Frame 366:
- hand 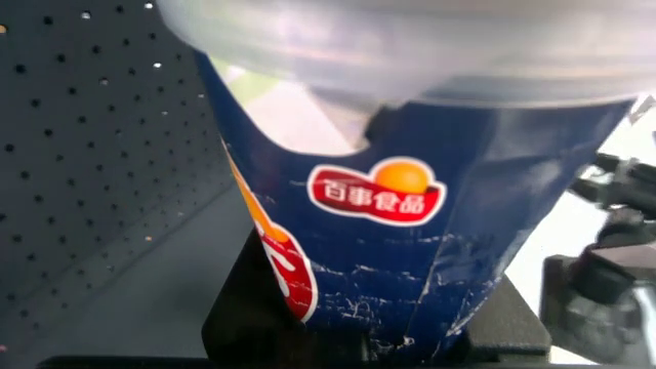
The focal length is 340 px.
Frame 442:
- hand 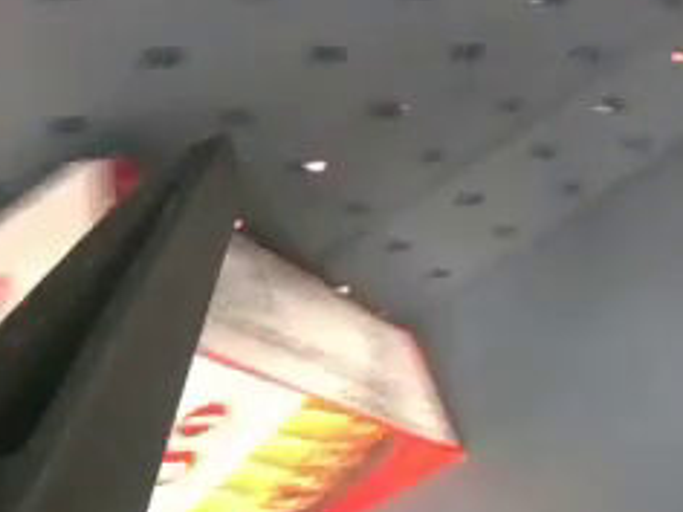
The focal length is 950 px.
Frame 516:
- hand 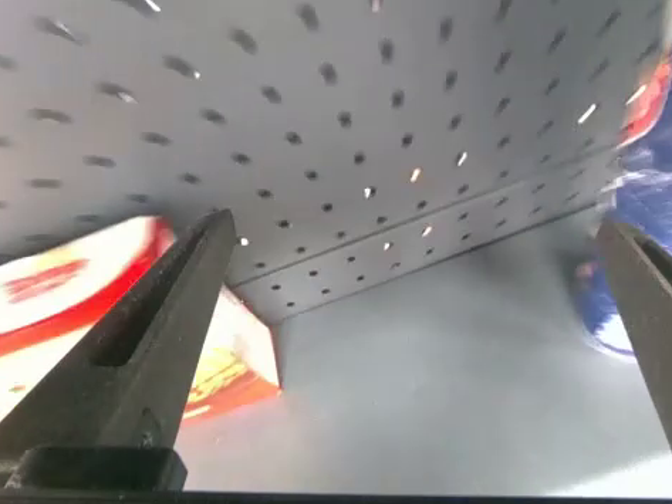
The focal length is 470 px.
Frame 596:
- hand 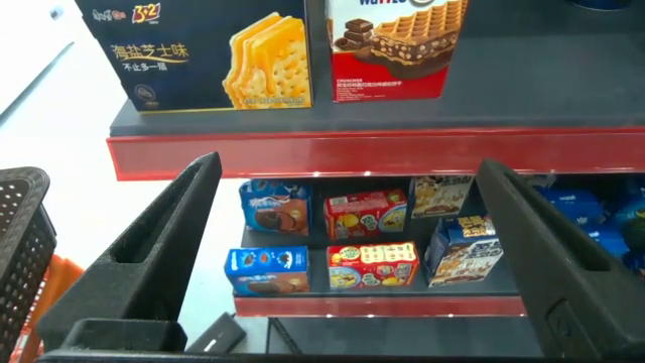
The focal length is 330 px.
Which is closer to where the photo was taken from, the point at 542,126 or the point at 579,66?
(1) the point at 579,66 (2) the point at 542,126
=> (2)
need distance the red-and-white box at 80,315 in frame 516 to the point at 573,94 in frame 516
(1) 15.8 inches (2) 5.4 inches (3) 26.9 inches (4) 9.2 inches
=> (4)
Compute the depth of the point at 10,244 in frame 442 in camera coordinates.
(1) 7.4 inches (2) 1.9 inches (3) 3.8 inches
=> (1)
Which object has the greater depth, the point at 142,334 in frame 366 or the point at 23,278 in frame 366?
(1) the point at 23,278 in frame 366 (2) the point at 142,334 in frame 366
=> (2)
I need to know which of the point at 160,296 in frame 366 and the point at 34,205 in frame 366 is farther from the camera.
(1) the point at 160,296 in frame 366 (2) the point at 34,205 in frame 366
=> (1)
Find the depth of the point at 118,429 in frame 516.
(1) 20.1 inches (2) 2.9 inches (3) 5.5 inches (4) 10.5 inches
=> (2)
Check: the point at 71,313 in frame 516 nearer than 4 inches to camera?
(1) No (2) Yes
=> (1)
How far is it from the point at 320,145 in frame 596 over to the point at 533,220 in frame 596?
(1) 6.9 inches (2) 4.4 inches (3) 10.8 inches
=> (1)
